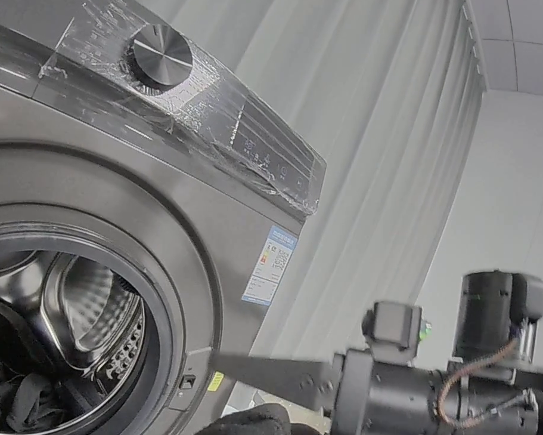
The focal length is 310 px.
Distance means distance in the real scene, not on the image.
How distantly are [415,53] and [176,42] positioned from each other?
5.347ft

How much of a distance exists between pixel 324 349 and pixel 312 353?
9.9cm

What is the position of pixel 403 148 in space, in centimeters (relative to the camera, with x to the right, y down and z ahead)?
(67.1, -37.3, 155.5)

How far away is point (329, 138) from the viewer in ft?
3.675

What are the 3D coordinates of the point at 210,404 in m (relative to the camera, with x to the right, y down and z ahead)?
(-0.094, 0.280, 0.406)

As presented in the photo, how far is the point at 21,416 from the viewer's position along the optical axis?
28.7 centimetres

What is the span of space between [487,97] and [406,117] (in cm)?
184.3

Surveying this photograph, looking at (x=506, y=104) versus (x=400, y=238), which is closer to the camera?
(x=400, y=238)

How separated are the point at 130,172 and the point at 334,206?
3.384ft

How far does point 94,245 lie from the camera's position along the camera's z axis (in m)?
0.260

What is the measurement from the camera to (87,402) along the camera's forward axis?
42.4cm

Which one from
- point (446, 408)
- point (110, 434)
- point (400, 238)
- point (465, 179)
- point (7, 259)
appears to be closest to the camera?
point (446, 408)

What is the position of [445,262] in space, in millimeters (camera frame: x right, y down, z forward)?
(1412, 314, 2312)

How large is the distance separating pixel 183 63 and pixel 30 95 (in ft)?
0.436

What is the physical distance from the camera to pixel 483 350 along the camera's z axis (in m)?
0.160

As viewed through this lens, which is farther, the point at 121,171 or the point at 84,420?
the point at 84,420

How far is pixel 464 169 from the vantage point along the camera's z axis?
8.194 feet

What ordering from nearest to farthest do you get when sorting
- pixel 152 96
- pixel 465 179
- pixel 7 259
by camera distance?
pixel 152 96 → pixel 7 259 → pixel 465 179

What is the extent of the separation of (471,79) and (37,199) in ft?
9.802

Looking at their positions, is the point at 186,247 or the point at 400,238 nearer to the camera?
the point at 186,247

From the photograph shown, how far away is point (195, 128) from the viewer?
0.983ft

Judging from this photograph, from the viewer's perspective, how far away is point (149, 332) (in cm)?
34.0

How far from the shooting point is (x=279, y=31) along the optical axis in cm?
87.4
